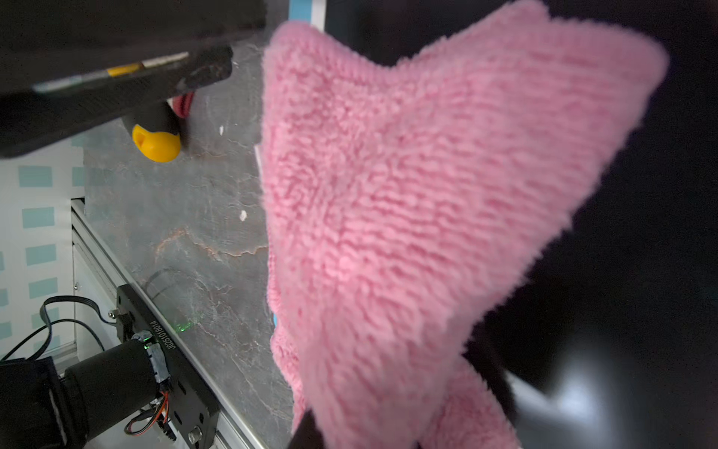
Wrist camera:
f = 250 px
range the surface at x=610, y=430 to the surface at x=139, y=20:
7 in
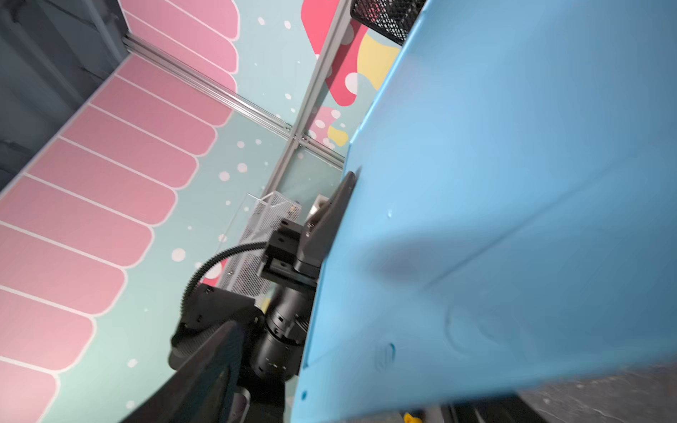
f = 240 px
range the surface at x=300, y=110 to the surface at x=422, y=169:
28 in
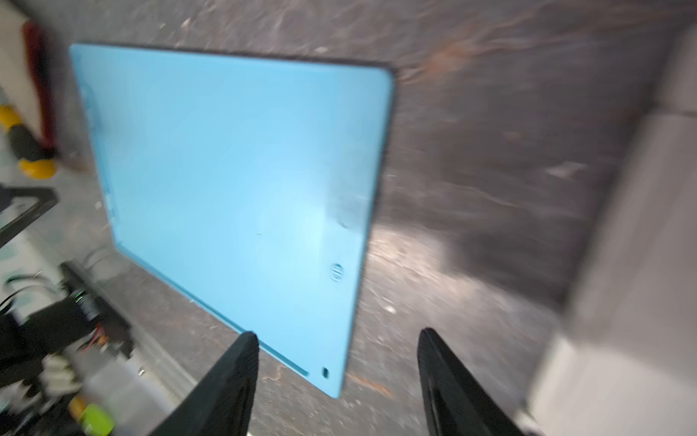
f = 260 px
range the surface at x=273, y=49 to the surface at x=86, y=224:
14 in
